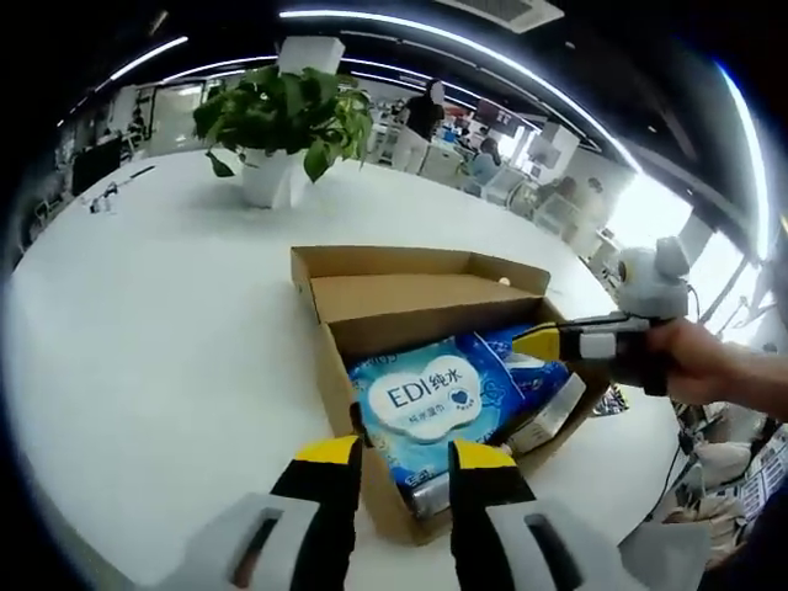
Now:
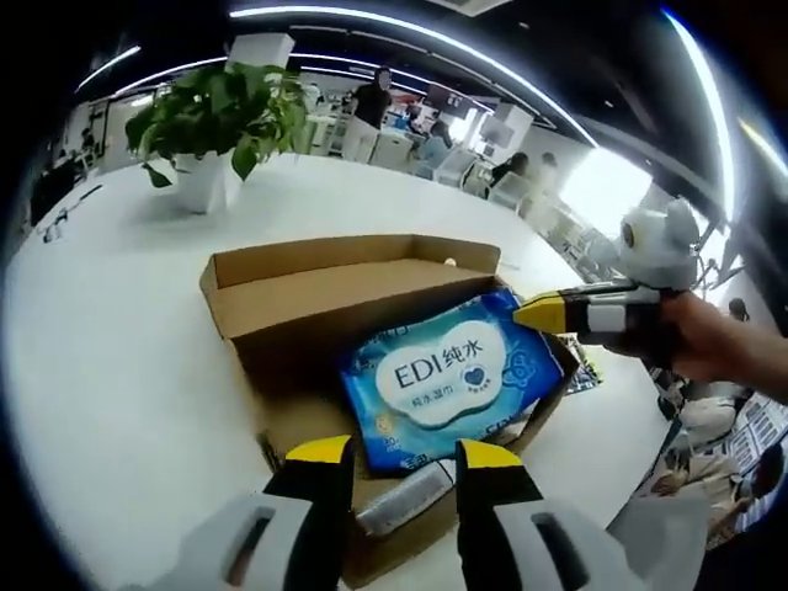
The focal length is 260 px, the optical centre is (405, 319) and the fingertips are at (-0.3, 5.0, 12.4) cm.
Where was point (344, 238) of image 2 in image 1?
[411, 249]
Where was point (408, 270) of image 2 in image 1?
[467, 284]
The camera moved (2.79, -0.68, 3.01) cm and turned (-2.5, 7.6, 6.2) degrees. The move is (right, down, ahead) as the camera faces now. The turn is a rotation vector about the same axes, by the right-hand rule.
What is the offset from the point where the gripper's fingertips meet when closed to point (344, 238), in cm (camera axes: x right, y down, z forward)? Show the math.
Match in image 1: (411, 249)
Lens distortion: too large to triangulate
Estimated depth ≈ 32.2 cm
Right of the camera ≈ -8.0 cm
Down from the camera ≈ -10.7 cm
From the fingertips = (right, down, depth) - fingertips = (-8.0, -10.7, 32.2) - (-0.3, 5.0, 12.4) = (-7.7, -15.7, 19.8) cm
Would closing now pinch that exact spot? no
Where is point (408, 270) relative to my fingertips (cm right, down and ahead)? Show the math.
Match in image 1: (467, 284)
Lens distortion: too large to triangulate
Estimated depth ≈ 31.4 cm
Right of the camera = (x - centre x) * depth / focal length = (408 - 405) * 31.4 / 260 = 0.4 cm
Down from the camera = (y - centre y) * depth / focal length = (270 - 319) * 31.4 / 260 = -5.9 cm
From the fingertips = (right, down, depth) - fingertips = (0.4, -5.9, 31.4) - (-0.3, 5.0, 12.4) = (0.7, -10.9, 19.0) cm
Would closing now pinch that exact spot? no
